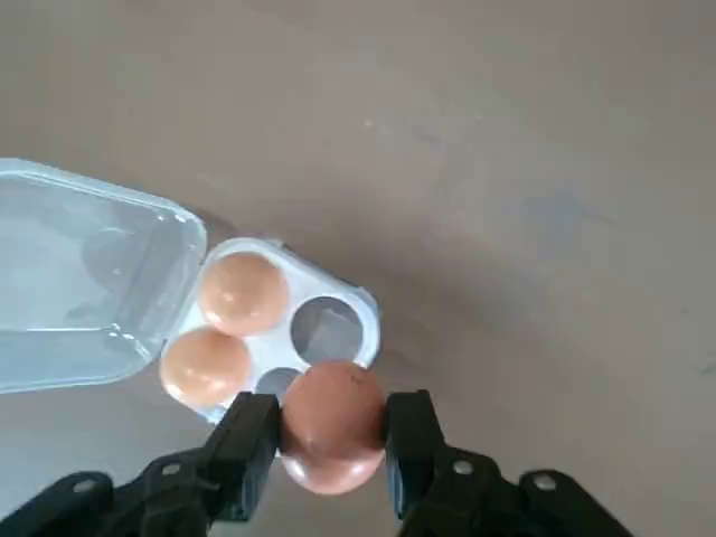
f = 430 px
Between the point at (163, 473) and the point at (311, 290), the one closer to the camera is the point at (163, 473).
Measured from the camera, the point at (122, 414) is 11.3 inches away.
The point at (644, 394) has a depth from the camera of 9.8 inches.
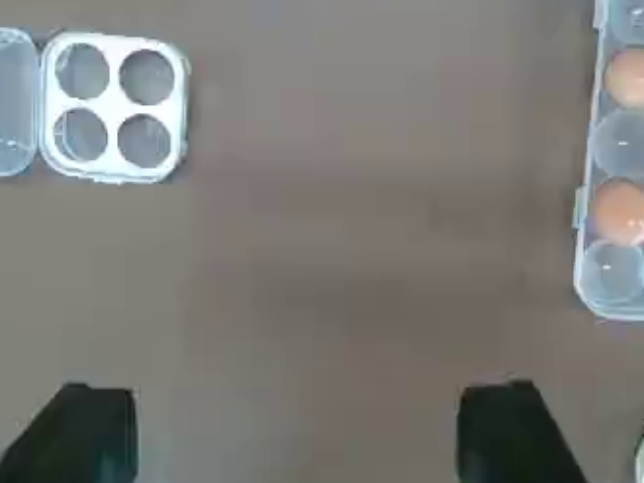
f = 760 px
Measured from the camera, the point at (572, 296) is 23.3 inches away.
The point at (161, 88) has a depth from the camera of 22.1 inches.
